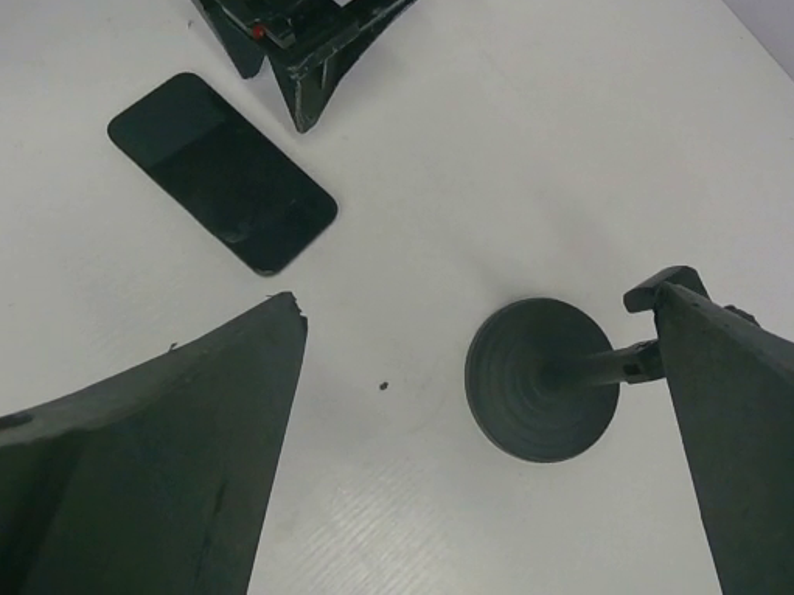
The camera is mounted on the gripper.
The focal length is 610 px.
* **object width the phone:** 0.069 m.
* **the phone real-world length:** 0.145 m.
